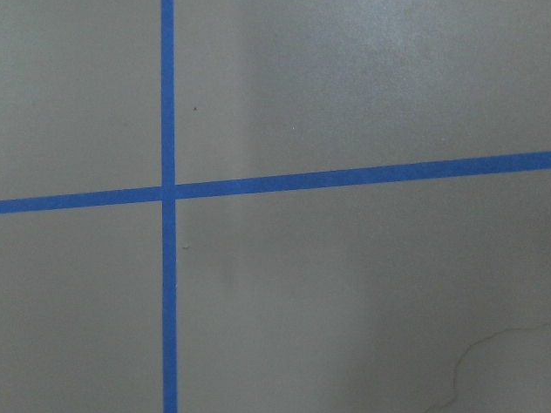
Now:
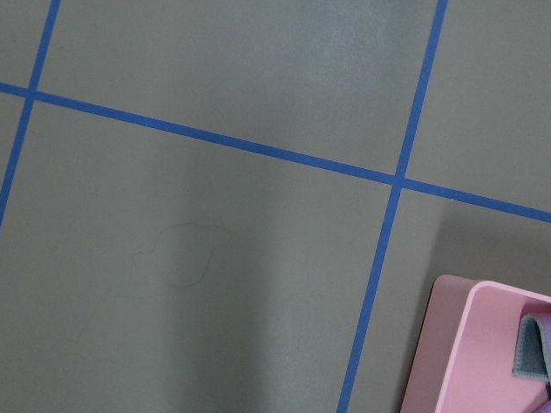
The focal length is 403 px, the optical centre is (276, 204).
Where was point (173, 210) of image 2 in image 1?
[465, 313]
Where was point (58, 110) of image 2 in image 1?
[216, 203]
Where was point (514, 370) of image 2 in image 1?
out of view
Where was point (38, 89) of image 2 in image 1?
[177, 181]
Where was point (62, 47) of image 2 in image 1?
[194, 110]
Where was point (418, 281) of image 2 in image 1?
out of view
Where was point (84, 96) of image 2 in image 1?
[248, 169]
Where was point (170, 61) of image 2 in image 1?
[368, 69]
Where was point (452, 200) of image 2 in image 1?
out of view
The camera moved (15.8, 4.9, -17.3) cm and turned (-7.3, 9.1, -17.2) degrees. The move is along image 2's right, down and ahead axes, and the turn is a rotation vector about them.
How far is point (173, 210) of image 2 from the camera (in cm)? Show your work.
Same point in image 1: (465, 313)
Lens distortion: small
With the camera's turn undone = (465, 313) rotated by (7.3, -9.1, 17.2) degrees = (359, 293)
Disparity in x = 359 − 173 = 186 px
Pixels from centre = 359 − 276 = 83 px
Depth = (focal length × move right − pixels from centre × move ahead) ÷ disparity = (403 × 15.8 − 83 × (-17.3)) ÷ 186 = (6367.4 − (-1435.9)) ÷ 186 = 7803.3 ÷ 186 = 42.0 cm
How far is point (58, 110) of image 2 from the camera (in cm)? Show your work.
Same point in image 1: (216, 203)
Lens distortion: small
With the camera's turn undone = (216, 203) rotated by (7.3, -9.1, 17.2) degrees = (159, 122)
Disparity in x = 159 − 58 = 101 px
Pixels from centre = 159 − 276 = -117 px
Depth = (focal length × move right − pixels from centre × move ahead) ÷ disparity = (403 × 15.8 − (-117) × (-17.3)) ÷ 101 = (6367.4 − 2024.1) ÷ 101 = 4343.3 ÷ 101 = 43.0 cm
